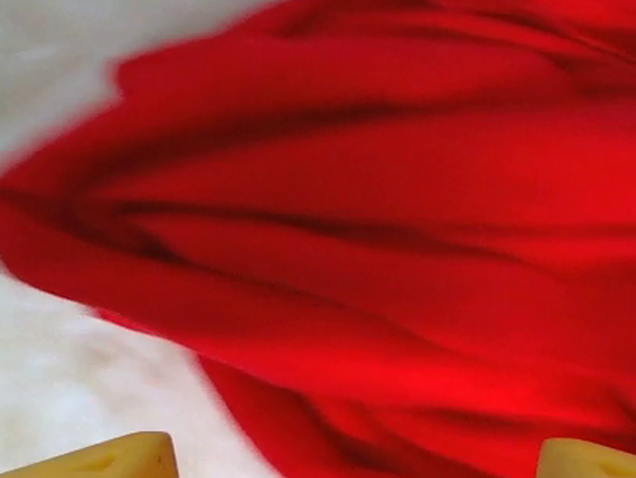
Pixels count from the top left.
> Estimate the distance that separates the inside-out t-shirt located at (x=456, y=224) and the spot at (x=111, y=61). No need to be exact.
13 cm
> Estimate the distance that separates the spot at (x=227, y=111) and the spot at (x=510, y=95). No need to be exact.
9 cm
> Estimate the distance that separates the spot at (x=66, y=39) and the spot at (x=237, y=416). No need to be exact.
14 cm
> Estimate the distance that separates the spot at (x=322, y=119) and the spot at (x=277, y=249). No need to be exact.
4 cm
